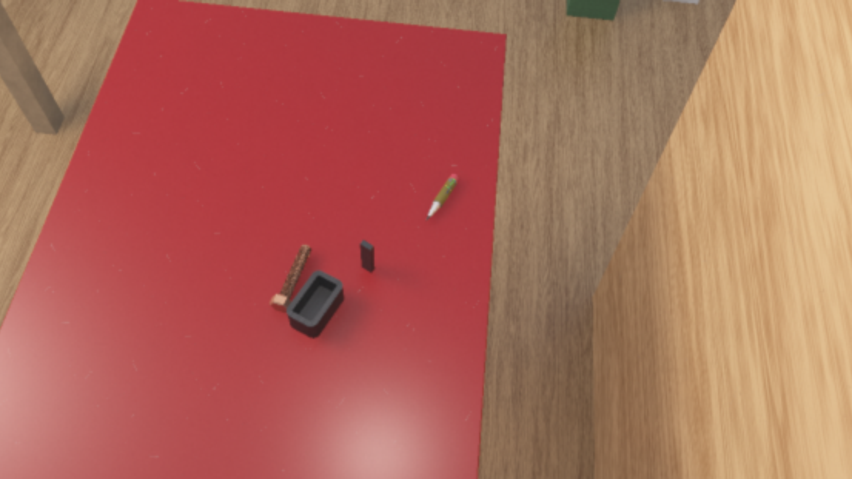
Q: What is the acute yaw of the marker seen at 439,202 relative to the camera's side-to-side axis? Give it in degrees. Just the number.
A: 61
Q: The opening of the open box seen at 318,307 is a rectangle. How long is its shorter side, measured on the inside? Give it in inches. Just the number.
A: 1.2
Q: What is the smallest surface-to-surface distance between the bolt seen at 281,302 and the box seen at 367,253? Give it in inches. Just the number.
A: 2.7
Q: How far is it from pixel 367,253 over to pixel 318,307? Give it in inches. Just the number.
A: 3.7
